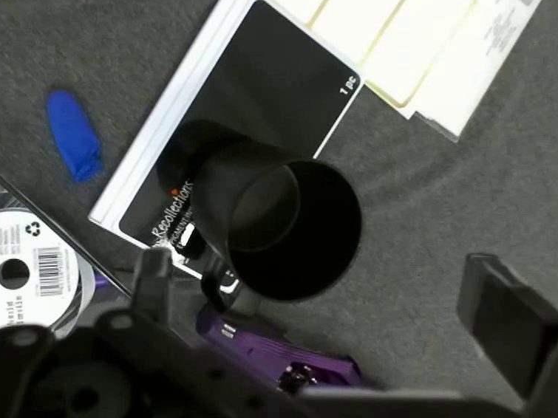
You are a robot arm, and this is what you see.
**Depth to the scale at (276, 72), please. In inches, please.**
The camera is 15.3in from the scale at (276, 72).

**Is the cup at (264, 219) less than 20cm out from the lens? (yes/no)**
No.

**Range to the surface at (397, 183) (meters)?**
The depth is 0.463m.

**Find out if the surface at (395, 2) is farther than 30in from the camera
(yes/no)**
No.

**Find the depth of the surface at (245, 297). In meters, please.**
Maybe 0.422m.

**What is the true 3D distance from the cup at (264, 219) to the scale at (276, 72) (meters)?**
Around 0.106m, point to point.

